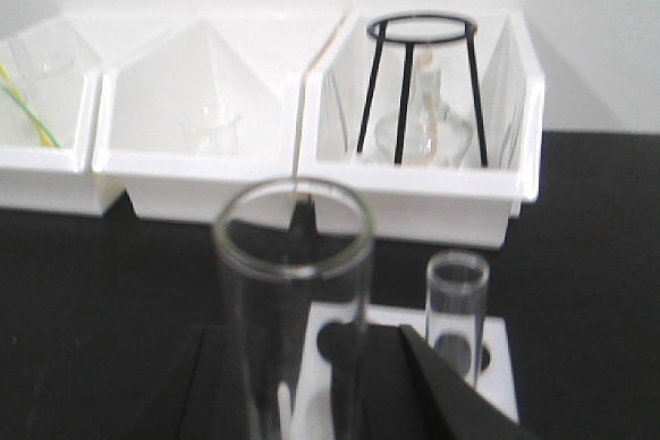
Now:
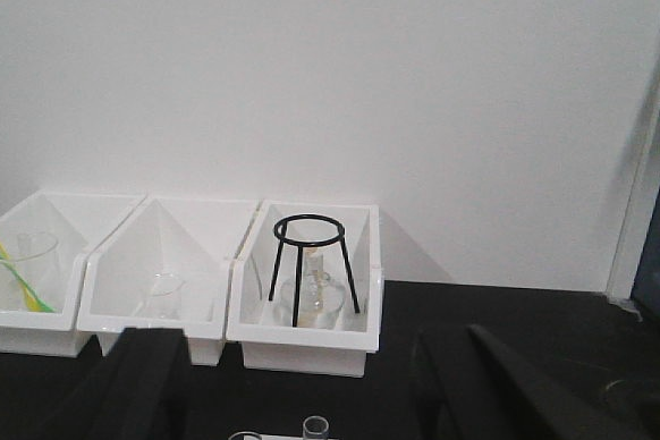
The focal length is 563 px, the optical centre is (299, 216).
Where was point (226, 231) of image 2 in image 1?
[298, 62]
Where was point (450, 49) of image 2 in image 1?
out of view
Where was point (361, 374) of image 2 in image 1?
[498, 246]
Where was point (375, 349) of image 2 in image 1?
[532, 197]
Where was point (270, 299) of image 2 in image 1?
[359, 150]
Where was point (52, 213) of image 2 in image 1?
[78, 44]
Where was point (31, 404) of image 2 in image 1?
[35, 267]
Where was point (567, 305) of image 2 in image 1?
out of view
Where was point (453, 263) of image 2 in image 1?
[627, 100]
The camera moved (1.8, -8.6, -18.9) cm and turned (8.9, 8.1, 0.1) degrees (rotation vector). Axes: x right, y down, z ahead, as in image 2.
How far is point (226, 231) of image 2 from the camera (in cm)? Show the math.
In image 1: (298, 62)
Lens distortion: small
Without the rotation = (298, 62) rotated by (-8.9, -8.1, -0.1) degrees = (219, 152)
Disparity in y = 152 - 231 = -79 px
Pixels from centre = 152 - 216 = -64 px
Depth = (focal length · move down - pixels from centre · move ahead) / disparity = (563 · (-8.6) - (-64) · (-18.9)) / (-79) = (-4841.8 - 1209.6) / (-79) = -6051.4 / (-79) = 76.6 cm
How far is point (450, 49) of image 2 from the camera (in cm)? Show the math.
In image 1: out of view, so can't triangulate
Estimated depth ≈ 65.7 cm
